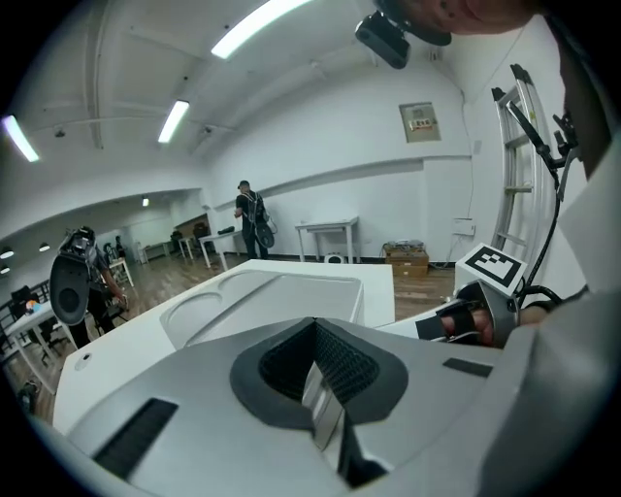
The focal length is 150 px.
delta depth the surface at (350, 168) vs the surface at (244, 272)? Something like 5.5ft.
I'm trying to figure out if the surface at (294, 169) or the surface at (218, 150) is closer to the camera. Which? The surface at (294, 169) is nearer.
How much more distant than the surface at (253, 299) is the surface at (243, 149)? By about 7.9ft.
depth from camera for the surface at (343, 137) 5.9ft.
